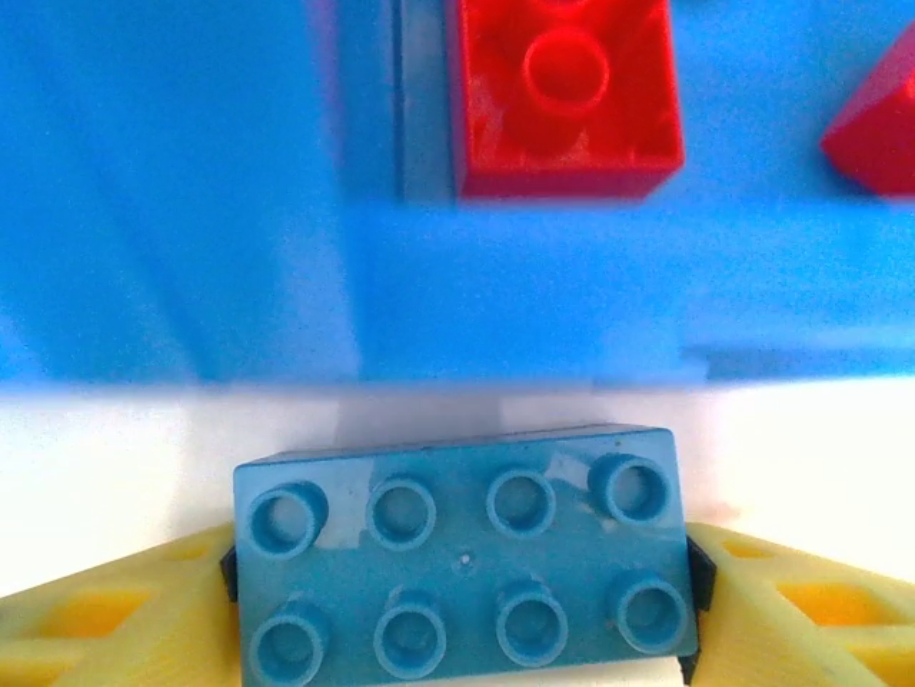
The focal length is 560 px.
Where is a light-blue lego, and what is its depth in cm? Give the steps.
Location: (516, 551)
Edge pixels: (237, 577), (685, 537)
Size in the image = √((685 − 237)² + (577 − 537)²) = 450 px
Physical size ≈ 6.1 cm
Depth = focal length × physical size / size in the image = 560 × 6.1 / 450 = 7.6 cm
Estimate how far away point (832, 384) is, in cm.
10.5
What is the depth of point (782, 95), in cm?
10.6
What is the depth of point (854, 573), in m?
0.07
